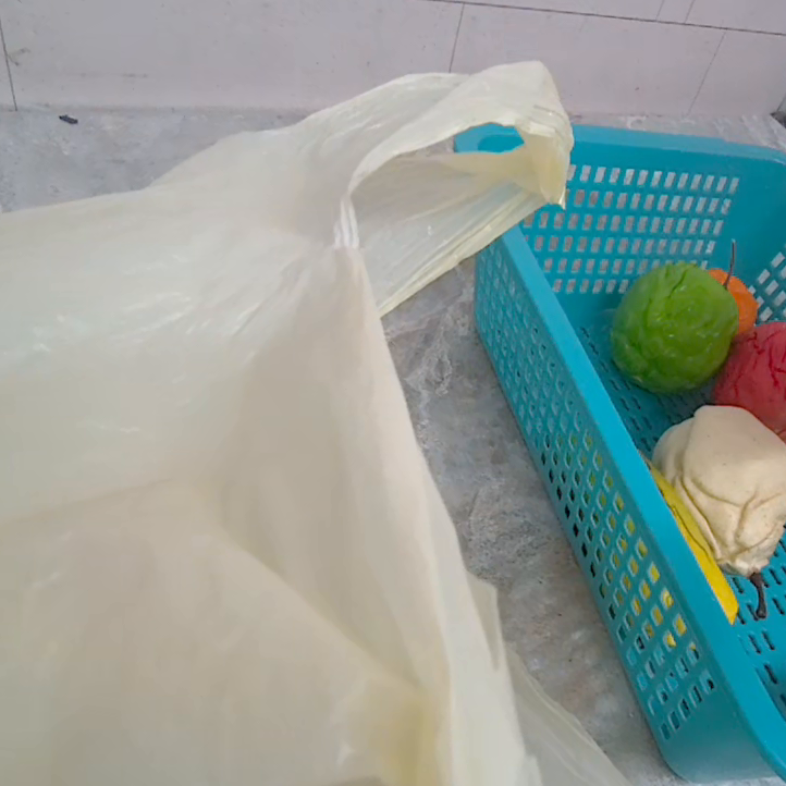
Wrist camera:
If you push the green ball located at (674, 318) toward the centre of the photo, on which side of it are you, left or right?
Right.
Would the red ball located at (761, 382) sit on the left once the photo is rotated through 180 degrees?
Yes.
